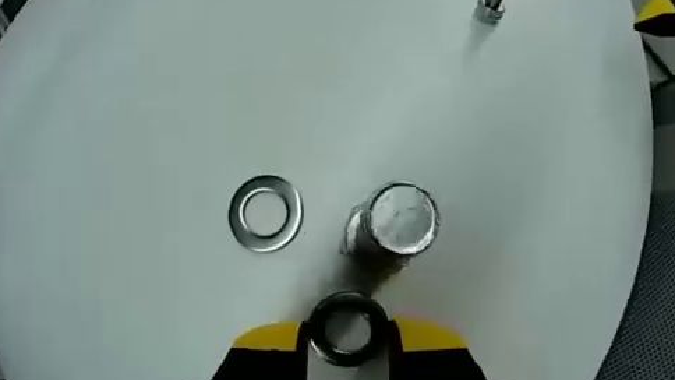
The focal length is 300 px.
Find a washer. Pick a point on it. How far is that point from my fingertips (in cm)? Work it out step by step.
Where the fingertips would meet: pixel (338, 306), depth: about 12.4 cm
Washer: pixel (262, 183), depth: about 14.0 cm
Ahead = object depth - fingertip depth = 14.0 - 12.4 = 1.6 cm
Right of the fingertips: about -3.7 cm
Down from the fingertips: about -5.5 cm
Distance = sqrt(ahead^2 + right^2 + down^2) = sqrt(1.6^2 + (-3.7)^2 + (-5.5)^2) = 6.8 cm
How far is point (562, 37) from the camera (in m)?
0.165
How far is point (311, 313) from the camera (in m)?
0.124
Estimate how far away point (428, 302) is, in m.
0.127
